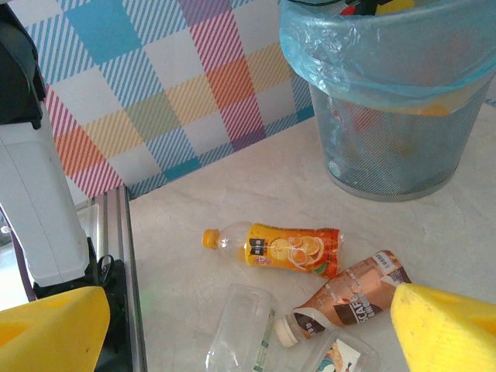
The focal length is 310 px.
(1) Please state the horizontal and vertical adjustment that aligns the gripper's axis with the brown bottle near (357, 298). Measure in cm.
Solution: 12.3 cm to the right / 18.6 cm down.
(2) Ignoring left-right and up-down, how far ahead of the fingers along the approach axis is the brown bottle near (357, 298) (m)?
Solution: About 0.179 m.
